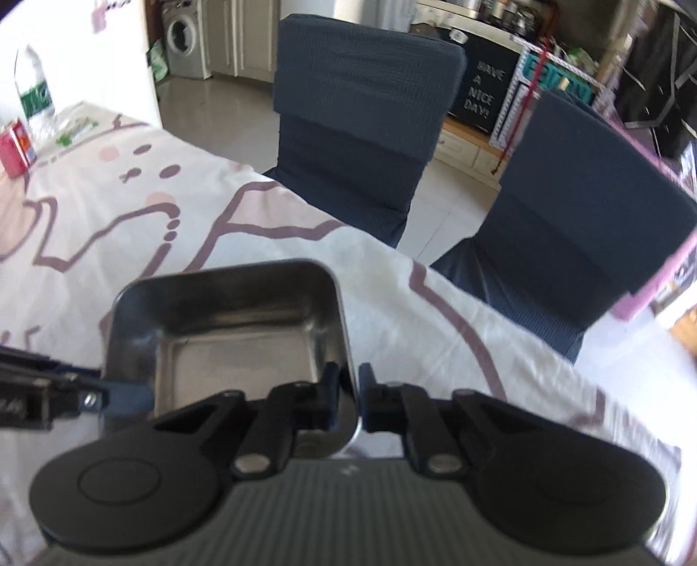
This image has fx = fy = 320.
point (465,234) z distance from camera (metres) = 1.348
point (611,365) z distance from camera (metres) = 1.073
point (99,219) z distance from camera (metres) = 0.254
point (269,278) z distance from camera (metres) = 0.175
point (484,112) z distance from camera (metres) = 1.347
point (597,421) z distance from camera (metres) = 0.195
